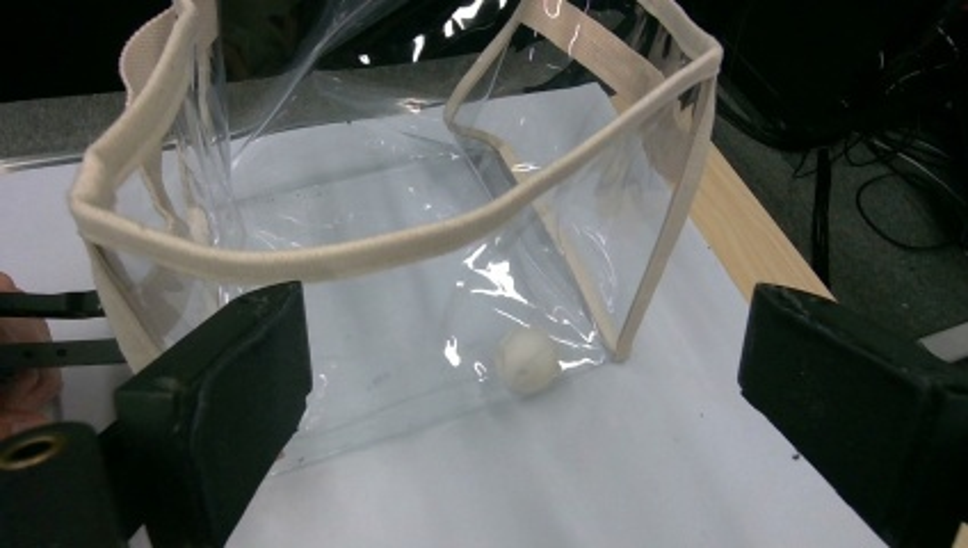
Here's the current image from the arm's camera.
| the white ball - width | 4 cm |
| distance camera to the white ball | 32 cm |
